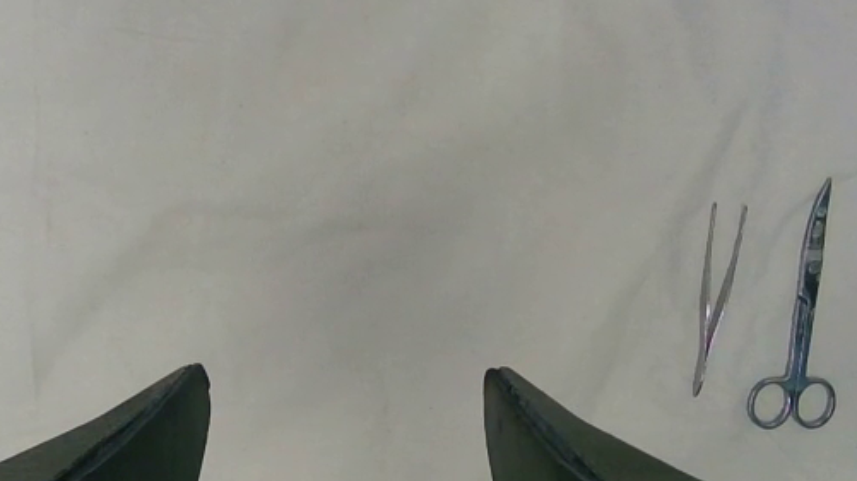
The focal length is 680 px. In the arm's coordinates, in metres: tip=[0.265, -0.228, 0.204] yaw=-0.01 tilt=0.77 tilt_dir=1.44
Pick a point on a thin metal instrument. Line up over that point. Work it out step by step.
Thin metal instrument: pixel (710, 310)
Going straight down, the gripper lands at: (322, 292)
Gap right in the picture ~ 0.205 m
Gap up in the picture ~ -0.010 m
Picture right, in the arm's axes = (cos(yaw), sin(yaw)) = (cos(-0.01), sin(-0.01)) = (1.000, -0.010)
Picture up, in the arm's axes = (-sin(yaw), cos(yaw)) = (0.010, 1.000)
Move = gap right * picture right + gap up * picture up = 0.205 * (1.000, -0.010) + (-0.010) * (0.010, 1.000) = (0.205, -0.012) m
Target = tip + move = (0.265, -0.228) + (0.205, -0.012) = (0.470, -0.240) m
Length of the move = sqrt(0.205**2 + (-0.012)**2) = 0.205 m
Lined up already (within 0.02 m)? 0.205 >= 0.02, so no
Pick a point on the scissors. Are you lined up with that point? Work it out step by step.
Scissors: pixel (794, 380)
Going straight down, the gripper lands at: (322, 292)
Gap right in the picture ~ 0.259 m
Gap up in the picture ~ -0.049 m
Picture right, in the arm's axes = (cos(yaw), sin(yaw)) = (cos(-0.01), sin(-0.01)) = (1.000, -0.010)
Picture up, in the arm's axes = (-sin(yaw), cos(yaw)) = (0.010, 1.000)
Move = gap right * picture right + gap up * picture up = 0.259 * (1.000, -0.010) + (-0.049) * (0.010, 1.000) = (0.259, -0.052) m
Target = tip + move = (0.265, -0.228) + (0.259, -0.052) = (0.524, -0.280) m
Length of the move = sqrt(0.259**2 + (-0.052)**2) = 0.264 m
Lined up (within 0.02 m)? 0.264 >= 0.02, so no
